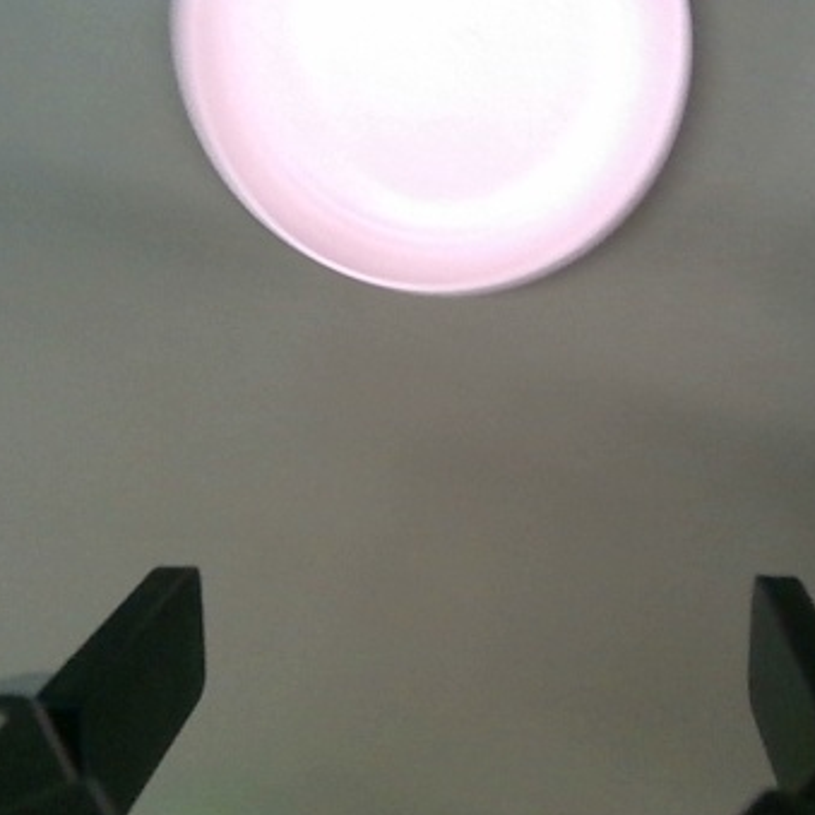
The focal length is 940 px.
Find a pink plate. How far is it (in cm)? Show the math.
Position in the image: (429, 15)
Opposite edges: (174, 28), (688, 28)
Apparent size = 688 − 174 = 514 px
Real size ≈ 20.1 cm
Distance from the camera = focal length × real size ÷ apparent size = 940 × 20.1 ÷ 514 = 36.8 cm
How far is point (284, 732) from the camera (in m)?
0.470
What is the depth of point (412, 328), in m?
0.415
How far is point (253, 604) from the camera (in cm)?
45.4
